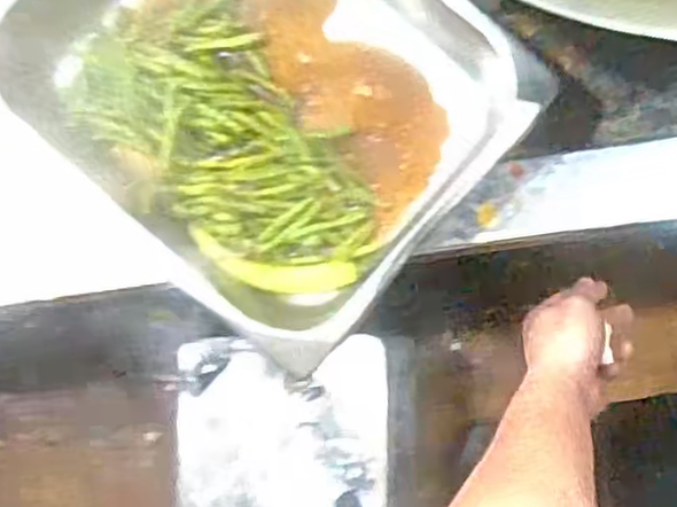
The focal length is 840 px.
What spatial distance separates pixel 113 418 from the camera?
60.68 inches

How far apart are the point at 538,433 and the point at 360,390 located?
0.489 meters

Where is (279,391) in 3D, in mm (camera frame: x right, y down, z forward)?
(-66, 163, 997)

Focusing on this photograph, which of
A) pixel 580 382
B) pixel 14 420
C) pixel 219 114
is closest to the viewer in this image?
pixel 580 382

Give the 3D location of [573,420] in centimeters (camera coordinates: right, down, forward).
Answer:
(15.2, 10.8, 52.3)

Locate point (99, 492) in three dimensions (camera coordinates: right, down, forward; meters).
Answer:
(-0.411, 0.421, 1.532)

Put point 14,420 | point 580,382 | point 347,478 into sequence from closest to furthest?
point 580,382 → point 347,478 → point 14,420

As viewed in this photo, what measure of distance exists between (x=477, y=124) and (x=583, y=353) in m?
0.178

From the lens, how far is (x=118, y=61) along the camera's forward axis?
62.5cm

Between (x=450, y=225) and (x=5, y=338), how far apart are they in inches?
44.89

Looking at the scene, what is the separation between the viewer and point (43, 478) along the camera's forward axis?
151.4cm

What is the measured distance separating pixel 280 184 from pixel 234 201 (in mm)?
34

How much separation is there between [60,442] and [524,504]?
1.237 meters

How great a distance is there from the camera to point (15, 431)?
4.882ft

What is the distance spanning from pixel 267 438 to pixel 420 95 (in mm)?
532

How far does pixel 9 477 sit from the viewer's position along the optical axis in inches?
59.07

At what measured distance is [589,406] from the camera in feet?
1.855

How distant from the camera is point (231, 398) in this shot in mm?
1010

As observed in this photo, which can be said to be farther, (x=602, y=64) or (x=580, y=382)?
(x=602, y=64)

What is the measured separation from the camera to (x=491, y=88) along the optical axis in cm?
57.0

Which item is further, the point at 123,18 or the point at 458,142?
the point at 123,18

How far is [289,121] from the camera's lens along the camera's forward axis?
2.035ft
